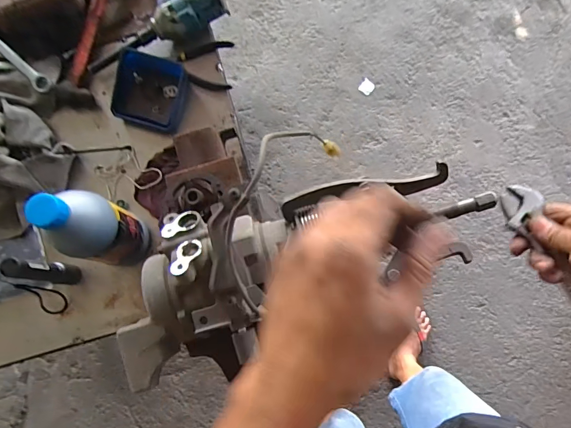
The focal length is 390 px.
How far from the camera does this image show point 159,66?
689 millimetres

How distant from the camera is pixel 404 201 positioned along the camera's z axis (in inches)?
8.76

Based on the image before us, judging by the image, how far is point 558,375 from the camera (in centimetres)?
121.0

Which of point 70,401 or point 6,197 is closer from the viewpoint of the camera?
point 6,197

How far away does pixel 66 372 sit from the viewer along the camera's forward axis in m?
1.33

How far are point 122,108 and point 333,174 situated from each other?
2.891ft

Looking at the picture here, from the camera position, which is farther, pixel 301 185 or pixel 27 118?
pixel 301 185

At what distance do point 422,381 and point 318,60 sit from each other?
116.3 centimetres

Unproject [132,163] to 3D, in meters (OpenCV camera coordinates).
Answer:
(-0.259, -0.082, 0.680)

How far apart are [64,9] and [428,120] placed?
1.17 meters

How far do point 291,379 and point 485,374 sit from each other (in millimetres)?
1320

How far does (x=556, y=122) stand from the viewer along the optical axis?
4.563 ft

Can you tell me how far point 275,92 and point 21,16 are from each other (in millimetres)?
916

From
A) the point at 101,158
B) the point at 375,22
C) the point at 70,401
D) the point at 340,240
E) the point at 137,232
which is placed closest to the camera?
the point at 340,240

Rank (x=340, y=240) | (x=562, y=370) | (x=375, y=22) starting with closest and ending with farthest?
1. (x=340, y=240)
2. (x=562, y=370)
3. (x=375, y=22)

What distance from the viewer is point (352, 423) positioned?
75.6 cm

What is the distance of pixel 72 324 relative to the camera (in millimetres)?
626

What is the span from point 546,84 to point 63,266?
162.3 cm

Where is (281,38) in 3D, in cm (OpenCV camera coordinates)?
(-1.1, -64.4, 150.6)

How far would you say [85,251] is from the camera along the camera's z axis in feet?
1.73

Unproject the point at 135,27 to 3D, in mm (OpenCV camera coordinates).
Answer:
(-261, -322, 722)

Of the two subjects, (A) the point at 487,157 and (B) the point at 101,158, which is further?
(A) the point at 487,157

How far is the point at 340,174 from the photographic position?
1437mm
